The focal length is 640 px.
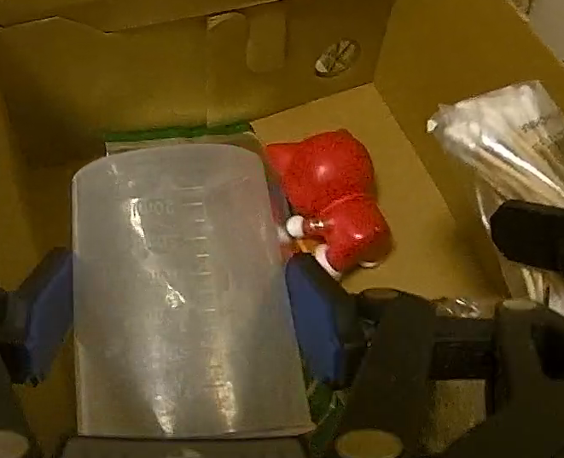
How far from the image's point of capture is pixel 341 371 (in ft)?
0.357

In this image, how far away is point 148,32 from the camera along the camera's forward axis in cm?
26.7

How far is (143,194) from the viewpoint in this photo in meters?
0.146

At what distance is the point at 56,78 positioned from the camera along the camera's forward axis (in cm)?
27.1

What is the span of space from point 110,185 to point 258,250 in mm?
38

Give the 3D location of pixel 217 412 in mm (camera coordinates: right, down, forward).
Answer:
(-12, 38, 128)

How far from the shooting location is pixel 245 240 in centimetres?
14.5

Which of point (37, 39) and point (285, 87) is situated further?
point (285, 87)

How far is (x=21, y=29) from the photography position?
0.238m

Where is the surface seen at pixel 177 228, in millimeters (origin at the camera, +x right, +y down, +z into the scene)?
(-23, 0, 143)

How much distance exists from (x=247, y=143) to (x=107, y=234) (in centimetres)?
20.7

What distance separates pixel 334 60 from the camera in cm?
34.2

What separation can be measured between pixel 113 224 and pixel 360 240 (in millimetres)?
167

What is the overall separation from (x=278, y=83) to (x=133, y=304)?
223 millimetres

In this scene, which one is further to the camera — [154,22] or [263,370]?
[154,22]

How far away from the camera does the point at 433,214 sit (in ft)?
1.105

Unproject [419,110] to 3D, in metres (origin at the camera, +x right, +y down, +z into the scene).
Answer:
(0.075, -0.062, 0.336)

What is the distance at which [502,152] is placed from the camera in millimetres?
171

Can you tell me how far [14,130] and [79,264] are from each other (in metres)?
0.173

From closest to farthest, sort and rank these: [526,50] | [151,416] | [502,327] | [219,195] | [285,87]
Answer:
[502,327] → [151,416] → [219,195] → [526,50] → [285,87]

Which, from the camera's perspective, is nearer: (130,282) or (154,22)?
(130,282)

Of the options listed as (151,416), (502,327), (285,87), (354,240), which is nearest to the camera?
(502,327)

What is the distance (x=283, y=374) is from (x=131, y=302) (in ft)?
0.120
